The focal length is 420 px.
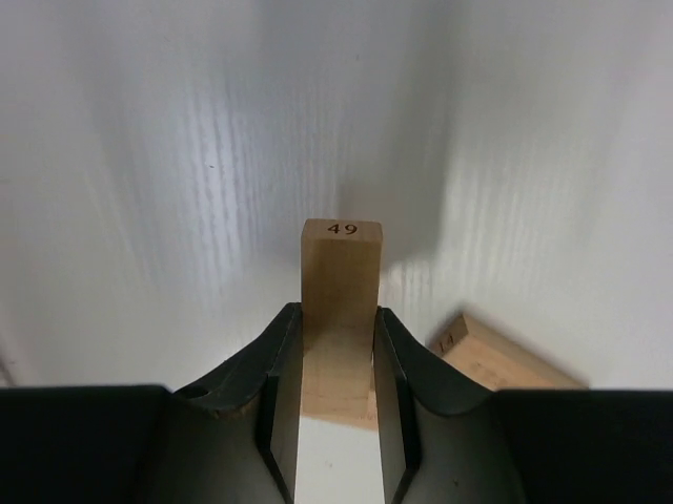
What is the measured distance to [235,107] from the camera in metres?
0.131

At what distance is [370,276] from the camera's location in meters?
0.127

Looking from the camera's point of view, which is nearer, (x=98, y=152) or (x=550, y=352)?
(x=98, y=152)

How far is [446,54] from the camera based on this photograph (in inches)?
4.70

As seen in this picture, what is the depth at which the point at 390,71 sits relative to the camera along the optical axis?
12.3 centimetres

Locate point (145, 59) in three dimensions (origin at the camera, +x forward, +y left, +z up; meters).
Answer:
(0.126, 0.061, 0.061)

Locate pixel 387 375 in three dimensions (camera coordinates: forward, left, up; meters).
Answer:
(0.099, -0.010, -0.028)

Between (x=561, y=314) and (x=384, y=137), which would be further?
(x=561, y=314)

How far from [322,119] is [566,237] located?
9.3cm

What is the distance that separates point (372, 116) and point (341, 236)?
4.0cm

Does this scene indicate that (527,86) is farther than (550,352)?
No

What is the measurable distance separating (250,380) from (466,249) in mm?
95

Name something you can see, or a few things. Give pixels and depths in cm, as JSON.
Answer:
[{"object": "tan wood block", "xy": [339, 263], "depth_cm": 12.6}]

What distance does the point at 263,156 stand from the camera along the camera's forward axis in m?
0.138

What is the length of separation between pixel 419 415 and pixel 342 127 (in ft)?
0.316

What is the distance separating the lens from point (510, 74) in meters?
0.121

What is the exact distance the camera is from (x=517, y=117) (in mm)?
126

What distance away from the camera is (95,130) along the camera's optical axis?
0.137 metres
